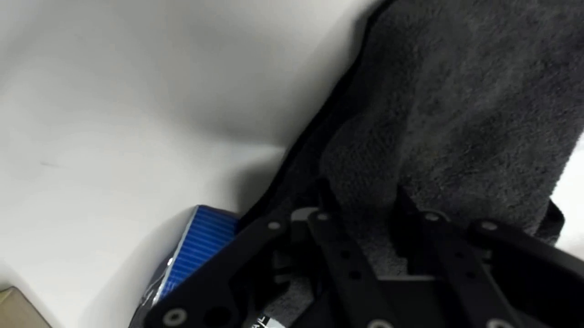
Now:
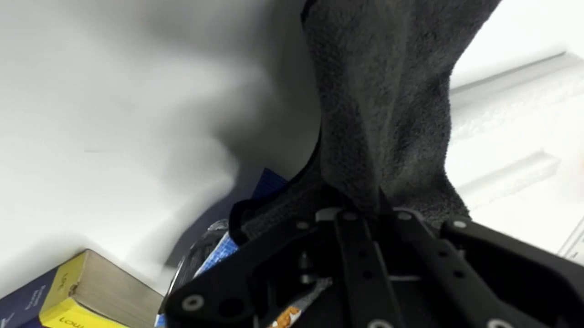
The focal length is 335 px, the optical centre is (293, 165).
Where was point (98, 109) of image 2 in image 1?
[69, 116]
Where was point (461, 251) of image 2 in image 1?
on the gripper
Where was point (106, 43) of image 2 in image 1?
[95, 46]
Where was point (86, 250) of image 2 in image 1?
[11, 288]
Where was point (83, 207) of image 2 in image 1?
[25, 230]
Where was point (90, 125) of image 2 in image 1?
[57, 132]
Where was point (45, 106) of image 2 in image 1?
[12, 100]
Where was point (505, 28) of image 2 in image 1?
hidden
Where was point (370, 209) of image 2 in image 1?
on the gripper
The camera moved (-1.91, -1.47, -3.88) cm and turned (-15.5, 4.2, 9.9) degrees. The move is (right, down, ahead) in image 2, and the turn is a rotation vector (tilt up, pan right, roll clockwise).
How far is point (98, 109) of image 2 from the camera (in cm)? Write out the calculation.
Match in image 1: (69, 116)
Lens distortion: small
Corrected for the turn = (69, 116) rotated by (15.5, -4.2, -9.9) degrees = (1, 60)
Disparity in x = 1 - 98 = -97 px
Pixels from centre = 1 - 293 = -292 px
Depth = (focal length * move right - pixels from centre * move ahead) / disparity = (335 * (-1.91) - (-292) * (-3.88)) / (-97) = (-639.85 - 1132.96) / (-97) = -1772.81 / (-97) = 18.3 cm
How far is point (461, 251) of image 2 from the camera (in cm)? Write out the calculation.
Match in image 1: it moves with the camera, so can't triangulate
Depth ~ 11.4 cm
